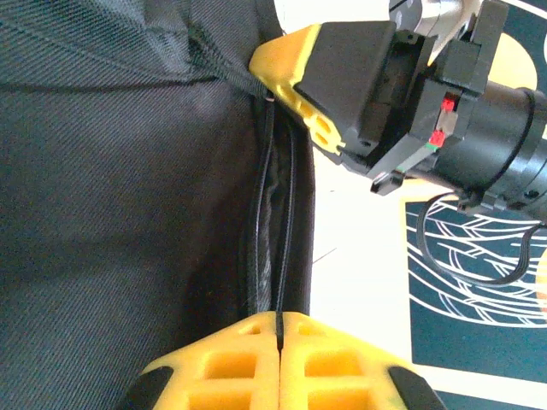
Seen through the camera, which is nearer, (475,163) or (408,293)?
(475,163)

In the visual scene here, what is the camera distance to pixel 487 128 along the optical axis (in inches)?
5.98

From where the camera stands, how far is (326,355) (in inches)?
2.84

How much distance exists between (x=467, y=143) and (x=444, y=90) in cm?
3.4

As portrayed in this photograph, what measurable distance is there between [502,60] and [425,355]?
0.538 meters

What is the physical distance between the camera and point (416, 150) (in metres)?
0.141

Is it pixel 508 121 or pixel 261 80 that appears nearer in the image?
pixel 508 121

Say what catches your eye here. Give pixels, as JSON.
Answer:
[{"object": "student bag", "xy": [128, 188]}]

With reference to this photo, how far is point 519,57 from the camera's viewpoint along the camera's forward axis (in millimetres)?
546

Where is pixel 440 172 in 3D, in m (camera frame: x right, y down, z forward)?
(0.083, -0.017, 0.166)

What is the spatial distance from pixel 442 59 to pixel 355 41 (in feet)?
0.140

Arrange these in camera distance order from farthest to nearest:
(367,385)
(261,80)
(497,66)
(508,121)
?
1. (497,66)
2. (261,80)
3. (508,121)
4. (367,385)

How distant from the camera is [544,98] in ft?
0.521

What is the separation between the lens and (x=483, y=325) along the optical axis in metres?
0.588

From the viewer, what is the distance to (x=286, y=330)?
0.258 feet

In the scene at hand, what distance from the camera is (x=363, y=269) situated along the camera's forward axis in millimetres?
668

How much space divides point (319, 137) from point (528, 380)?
639mm

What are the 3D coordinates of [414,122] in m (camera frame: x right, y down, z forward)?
(0.056, -0.033, 0.132)
